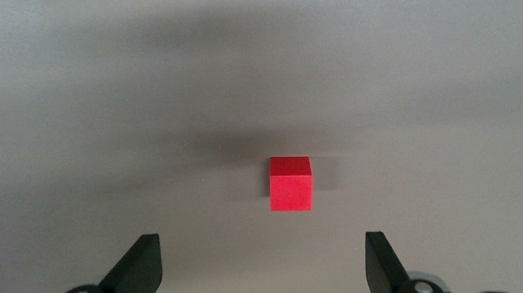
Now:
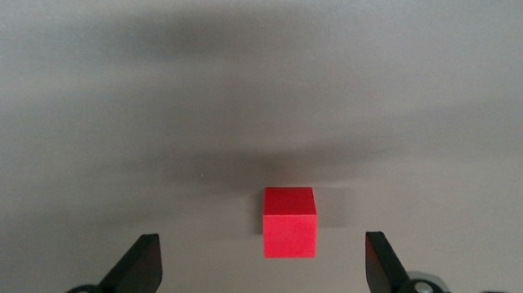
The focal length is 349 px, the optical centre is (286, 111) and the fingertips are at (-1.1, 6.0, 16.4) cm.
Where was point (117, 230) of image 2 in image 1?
[132, 194]
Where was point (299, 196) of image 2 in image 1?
[298, 164]
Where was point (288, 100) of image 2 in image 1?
[287, 85]
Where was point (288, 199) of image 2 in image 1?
[288, 166]
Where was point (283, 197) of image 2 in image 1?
[285, 165]
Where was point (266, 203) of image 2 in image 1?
[271, 170]
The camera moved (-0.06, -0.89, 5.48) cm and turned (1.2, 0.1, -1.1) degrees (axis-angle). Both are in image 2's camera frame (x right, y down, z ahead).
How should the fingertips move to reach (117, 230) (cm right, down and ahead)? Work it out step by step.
In image 1: (132, 194)
Lens distortion: small
Without the rotation = (132, 194) rotated by (-1.2, -0.1, 1.1) degrees = (129, 199)
Shift in y = 199 - 230 = -31 px
Pixels from centre = 199 - 111 = 88 px
Depth = (focal length · move down - pixels from centre · move ahead) / shift = (349 · (-0.89) - 88 · 5.48) / (-31) = (-310.61 - 482.24) / (-31) = -792.85 / (-31) = 25.6 cm
Right of the camera ≈ -12.6 cm
Down from the camera ≈ 8.9 cm
Offset = (right, down, depth) - fingertips = (-12.6, 8.9, 25.6) - (-1.1, 6.0, 16.4) = (-11.5, 2.9, 9.2) cm
Would the fingertips close on that exact spot? no
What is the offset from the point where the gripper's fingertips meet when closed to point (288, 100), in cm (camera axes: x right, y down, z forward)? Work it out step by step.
In image 1: (287, 85)
Lens distortion: small
Without the rotation = (287, 85) rotated by (-1.2, -0.1, 1.1) degrees = (287, 92)
Shift in y = 92 - 100 = -8 px, too small to triangulate
Estimated depth ≈ 23.5 cm
Right of the camera = (x - centre x) · depth / focal length = (288 - 286) · 23.5 / 349 = 0.1 cm
Down from the camera = (y - centre y) · depth / focal length = (100 - 111) · 23.5 / 349 = -0.7 cm
Offset = (right, down, depth) - fingertips = (0.1, -0.7, 23.5) - (-1.1, 6.0, 16.4) = (1.2, -6.7, 7.1) cm
Would the fingertips close on that exact spot? no
